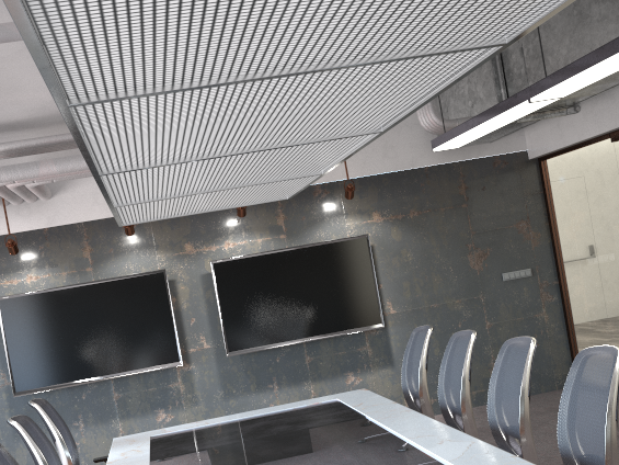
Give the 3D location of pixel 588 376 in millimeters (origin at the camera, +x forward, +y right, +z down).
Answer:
(4188, 1216, 627)

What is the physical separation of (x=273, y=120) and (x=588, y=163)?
6063 mm

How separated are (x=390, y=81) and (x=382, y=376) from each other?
22.2ft

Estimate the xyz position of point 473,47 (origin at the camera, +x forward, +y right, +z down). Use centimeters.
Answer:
(297, 50, -55)

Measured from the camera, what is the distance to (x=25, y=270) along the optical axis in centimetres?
936

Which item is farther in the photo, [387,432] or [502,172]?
[502,172]

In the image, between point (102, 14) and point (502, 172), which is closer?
point (102, 14)

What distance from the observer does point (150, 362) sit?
937 cm

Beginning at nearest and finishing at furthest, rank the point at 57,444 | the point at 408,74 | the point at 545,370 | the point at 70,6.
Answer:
the point at 70,6 < the point at 408,74 < the point at 57,444 < the point at 545,370

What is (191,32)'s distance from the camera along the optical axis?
7.53ft

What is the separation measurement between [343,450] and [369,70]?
100 inches

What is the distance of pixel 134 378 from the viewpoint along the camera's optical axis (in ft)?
31.0

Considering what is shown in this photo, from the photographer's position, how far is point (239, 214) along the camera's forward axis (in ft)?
30.0

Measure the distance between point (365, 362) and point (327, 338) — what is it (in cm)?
47

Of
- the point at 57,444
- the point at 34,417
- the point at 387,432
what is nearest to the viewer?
the point at 387,432

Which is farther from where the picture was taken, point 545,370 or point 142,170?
point 545,370

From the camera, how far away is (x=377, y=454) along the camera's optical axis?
4.80 meters

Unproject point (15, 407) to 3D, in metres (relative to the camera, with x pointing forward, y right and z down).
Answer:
(9.26, -2.82, 1.68)

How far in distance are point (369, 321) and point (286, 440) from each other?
13.6ft

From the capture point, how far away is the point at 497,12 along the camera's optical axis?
8.68 ft

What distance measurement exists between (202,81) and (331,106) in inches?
38.7

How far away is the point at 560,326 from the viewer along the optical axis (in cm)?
1019

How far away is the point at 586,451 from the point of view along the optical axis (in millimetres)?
4120
